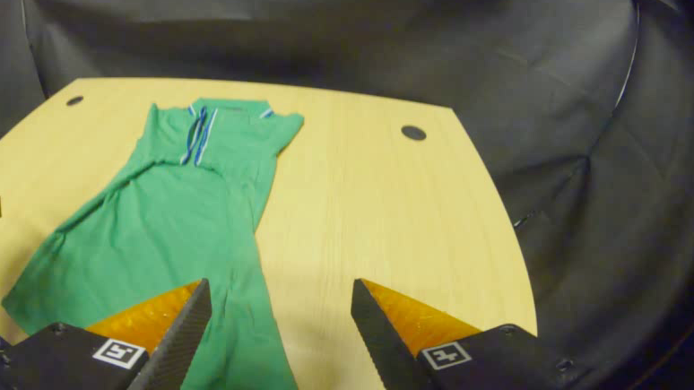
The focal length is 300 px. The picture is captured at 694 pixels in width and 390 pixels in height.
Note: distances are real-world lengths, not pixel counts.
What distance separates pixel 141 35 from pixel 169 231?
0.653 metres

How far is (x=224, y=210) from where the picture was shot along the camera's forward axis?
34.6cm

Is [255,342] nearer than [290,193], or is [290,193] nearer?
[255,342]

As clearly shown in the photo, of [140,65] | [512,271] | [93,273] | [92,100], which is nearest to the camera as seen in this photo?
[93,273]

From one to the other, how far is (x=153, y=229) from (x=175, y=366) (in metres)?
0.279

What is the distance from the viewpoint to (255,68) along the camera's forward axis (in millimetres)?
620

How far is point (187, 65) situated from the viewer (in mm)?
600

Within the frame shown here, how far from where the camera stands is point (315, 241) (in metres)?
0.349

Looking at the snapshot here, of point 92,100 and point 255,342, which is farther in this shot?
point 92,100

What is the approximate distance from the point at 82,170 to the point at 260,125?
34.2 centimetres

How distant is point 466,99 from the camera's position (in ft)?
2.139

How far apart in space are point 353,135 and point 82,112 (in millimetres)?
642

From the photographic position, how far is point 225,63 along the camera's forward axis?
0.603 meters

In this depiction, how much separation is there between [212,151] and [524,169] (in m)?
0.780

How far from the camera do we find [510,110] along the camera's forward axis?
0.614 meters

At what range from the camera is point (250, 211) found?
13.90 inches

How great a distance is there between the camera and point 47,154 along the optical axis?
32.1 centimetres

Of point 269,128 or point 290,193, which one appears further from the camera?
point 269,128

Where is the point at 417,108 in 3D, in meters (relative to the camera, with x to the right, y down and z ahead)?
(0.183, -0.233, 0.672)

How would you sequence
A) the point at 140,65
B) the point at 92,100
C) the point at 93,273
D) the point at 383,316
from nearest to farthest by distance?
1. the point at 383,316
2. the point at 93,273
3. the point at 92,100
4. the point at 140,65

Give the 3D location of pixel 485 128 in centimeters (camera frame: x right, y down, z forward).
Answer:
(37.2, -17.9, 67.5)

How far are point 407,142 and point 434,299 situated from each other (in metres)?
0.350

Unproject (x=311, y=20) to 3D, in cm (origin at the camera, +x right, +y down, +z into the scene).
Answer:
(-5.8, -42.9, 51.7)
